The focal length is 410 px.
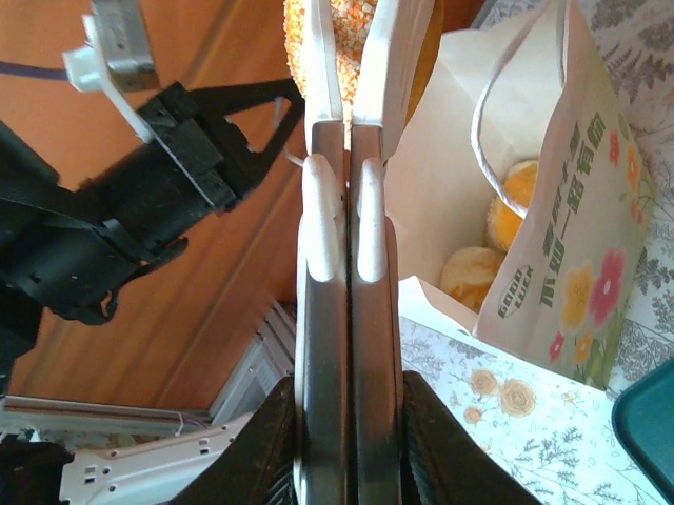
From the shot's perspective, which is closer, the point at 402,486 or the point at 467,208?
the point at 402,486

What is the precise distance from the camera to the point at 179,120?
0.22 meters

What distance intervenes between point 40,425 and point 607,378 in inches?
31.12

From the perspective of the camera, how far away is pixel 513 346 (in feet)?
0.78

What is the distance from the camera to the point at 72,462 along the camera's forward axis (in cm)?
39.2

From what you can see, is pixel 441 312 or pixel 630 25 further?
pixel 630 25

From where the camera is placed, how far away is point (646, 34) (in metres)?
0.46

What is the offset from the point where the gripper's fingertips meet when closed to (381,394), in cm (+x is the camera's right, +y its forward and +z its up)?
(0.6, -1.8, 0.6)

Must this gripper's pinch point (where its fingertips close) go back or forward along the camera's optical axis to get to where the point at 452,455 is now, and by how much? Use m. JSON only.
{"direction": "back", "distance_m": 0.038}

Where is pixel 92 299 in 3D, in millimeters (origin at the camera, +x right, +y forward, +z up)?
(-147, 242, -25)

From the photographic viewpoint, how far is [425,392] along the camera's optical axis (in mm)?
79

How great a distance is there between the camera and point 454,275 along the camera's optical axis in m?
0.34

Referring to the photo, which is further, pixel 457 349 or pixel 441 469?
pixel 457 349

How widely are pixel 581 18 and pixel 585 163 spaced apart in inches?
3.45

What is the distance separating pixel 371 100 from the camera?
10.1 centimetres

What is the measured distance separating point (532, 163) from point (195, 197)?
0.981 ft

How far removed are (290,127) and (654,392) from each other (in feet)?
1.23

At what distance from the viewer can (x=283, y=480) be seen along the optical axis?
71 mm

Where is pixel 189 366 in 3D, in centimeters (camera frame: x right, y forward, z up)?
(-27.9, 76.2, -20.6)

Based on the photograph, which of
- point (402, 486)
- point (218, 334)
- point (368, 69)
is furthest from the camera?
point (218, 334)

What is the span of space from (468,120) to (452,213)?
0.263 feet

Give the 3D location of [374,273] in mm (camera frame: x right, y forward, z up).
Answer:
(7, 85, -3)

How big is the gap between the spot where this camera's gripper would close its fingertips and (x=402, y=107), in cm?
7.5

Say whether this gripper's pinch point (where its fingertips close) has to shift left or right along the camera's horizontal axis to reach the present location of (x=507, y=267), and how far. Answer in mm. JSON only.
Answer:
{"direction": "right", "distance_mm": 87}

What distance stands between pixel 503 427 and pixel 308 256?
43.2 centimetres

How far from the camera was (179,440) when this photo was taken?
430 millimetres

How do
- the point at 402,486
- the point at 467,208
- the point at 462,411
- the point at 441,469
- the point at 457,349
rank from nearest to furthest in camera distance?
the point at 441,469 < the point at 402,486 < the point at 467,208 < the point at 462,411 < the point at 457,349
